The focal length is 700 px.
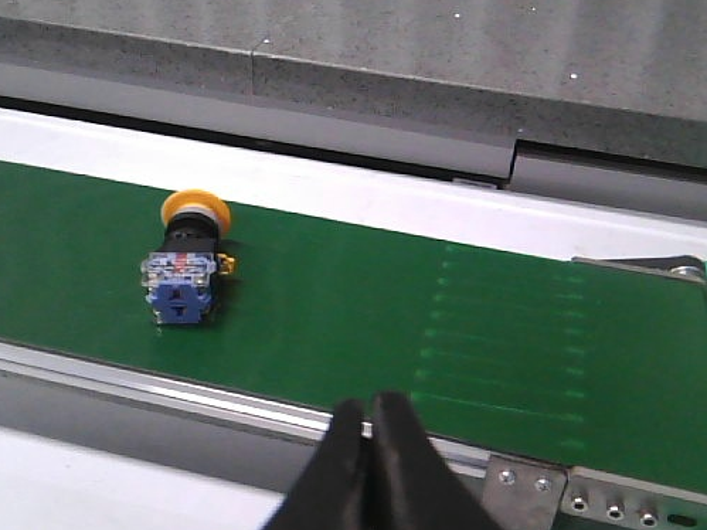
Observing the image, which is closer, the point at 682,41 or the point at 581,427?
the point at 581,427

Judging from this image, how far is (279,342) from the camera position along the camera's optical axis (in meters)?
0.357

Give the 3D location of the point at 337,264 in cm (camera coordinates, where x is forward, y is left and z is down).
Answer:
(40.8, 0.9, 0.0)

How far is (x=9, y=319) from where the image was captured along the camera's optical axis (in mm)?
361

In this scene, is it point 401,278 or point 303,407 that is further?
point 401,278

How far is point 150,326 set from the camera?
1.183 feet

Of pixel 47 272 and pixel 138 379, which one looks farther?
pixel 47 272

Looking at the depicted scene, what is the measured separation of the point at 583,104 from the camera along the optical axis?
21.26 inches

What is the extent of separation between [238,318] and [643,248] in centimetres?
34.6

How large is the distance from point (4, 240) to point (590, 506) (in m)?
0.346

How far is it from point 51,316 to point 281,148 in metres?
0.337

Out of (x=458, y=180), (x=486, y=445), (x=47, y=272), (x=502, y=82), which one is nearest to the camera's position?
(x=486, y=445)

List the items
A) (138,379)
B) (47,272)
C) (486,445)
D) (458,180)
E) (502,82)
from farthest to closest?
(458,180) → (502,82) → (47,272) → (138,379) → (486,445)

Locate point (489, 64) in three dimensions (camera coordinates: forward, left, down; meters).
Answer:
(0.593, -0.116, -0.171)

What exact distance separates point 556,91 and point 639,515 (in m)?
0.355

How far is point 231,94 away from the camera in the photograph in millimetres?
629

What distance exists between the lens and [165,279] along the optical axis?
0.344 meters

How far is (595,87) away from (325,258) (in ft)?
0.980

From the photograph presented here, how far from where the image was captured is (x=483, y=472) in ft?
1.046

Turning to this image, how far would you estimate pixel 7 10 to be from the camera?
25.05 inches

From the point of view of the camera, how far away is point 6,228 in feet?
1.384

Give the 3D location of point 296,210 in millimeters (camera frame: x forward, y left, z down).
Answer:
(576, 47, -45)

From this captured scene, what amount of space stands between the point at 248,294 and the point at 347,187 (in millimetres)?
243
